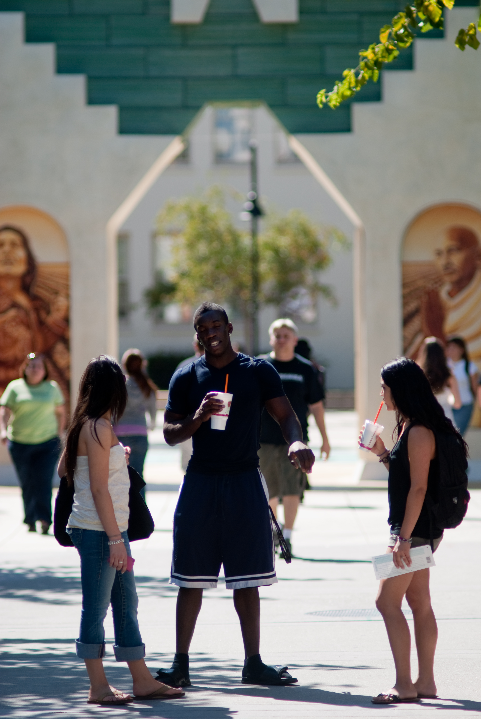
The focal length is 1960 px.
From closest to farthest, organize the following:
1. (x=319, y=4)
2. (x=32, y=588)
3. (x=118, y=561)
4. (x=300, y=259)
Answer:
(x=118, y=561), (x=32, y=588), (x=319, y=4), (x=300, y=259)

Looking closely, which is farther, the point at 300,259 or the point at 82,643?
the point at 300,259

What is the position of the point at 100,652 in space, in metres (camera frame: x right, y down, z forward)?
(-0.67, 1.39, 9.30)

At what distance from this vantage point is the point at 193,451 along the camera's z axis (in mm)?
10180

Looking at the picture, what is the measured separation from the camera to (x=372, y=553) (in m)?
17.5

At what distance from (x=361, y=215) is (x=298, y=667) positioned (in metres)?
16.9

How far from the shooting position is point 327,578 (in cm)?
1547

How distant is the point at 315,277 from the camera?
66.2 meters

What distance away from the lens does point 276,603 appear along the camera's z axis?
14.0 meters

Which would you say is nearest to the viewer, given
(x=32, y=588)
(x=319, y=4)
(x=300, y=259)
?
(x=32, y=588)

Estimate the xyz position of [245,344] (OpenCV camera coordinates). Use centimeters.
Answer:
(19, -50, 6681)

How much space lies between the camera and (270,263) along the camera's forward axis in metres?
60.1

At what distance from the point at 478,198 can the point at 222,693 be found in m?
18.1

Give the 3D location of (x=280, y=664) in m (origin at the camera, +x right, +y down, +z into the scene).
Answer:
(0.22, 1.66, 10.63)

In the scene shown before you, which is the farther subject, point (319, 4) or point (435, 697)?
point (319, 4)

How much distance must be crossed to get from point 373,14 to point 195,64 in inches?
101

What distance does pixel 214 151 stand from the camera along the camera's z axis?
71125mm

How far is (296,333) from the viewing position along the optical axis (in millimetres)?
17187

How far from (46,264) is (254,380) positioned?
58.1 feet

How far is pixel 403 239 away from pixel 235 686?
58.3 ft

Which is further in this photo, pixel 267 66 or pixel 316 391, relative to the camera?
pixel 267 66

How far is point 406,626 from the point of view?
934 cm

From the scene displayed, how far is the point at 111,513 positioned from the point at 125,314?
62093 millimetres
